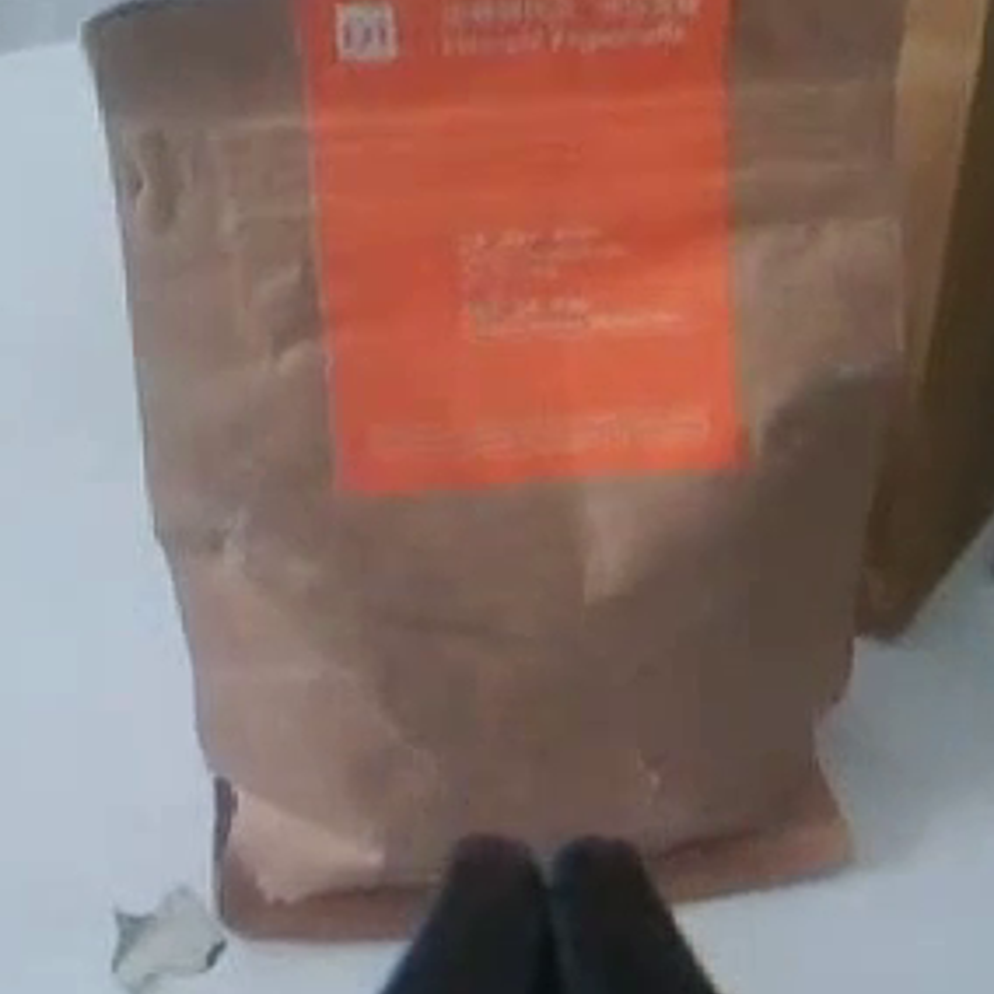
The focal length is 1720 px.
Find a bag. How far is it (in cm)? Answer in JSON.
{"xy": [512, 250], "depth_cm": 27.5}
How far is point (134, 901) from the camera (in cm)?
33.5
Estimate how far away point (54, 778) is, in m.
0.362
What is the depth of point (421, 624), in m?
0.288
